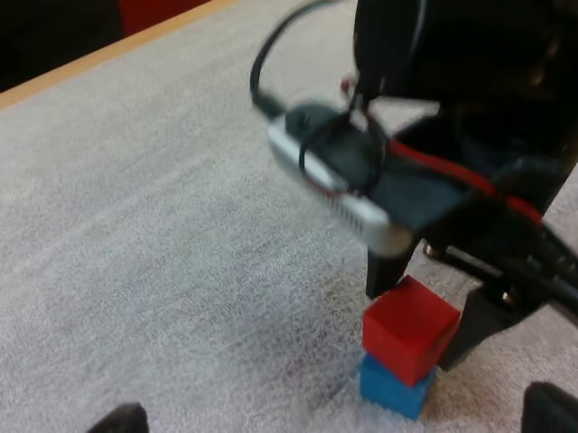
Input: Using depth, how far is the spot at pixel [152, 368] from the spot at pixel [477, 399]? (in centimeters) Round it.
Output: 22 centimeters
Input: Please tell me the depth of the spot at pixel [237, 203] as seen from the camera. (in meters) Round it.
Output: 0.48 meters
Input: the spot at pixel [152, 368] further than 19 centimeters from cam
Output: yes
